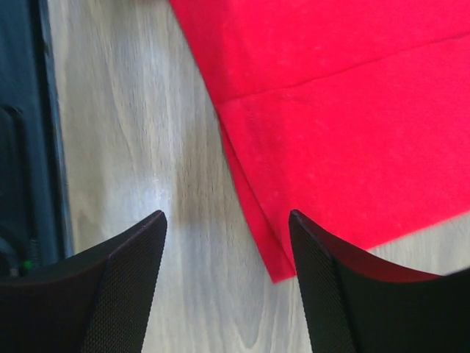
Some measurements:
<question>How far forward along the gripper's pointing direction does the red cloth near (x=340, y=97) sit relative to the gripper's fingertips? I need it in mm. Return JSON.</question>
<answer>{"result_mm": 63}</answer>
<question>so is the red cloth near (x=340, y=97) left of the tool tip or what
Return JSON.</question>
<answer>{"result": false}</answer>
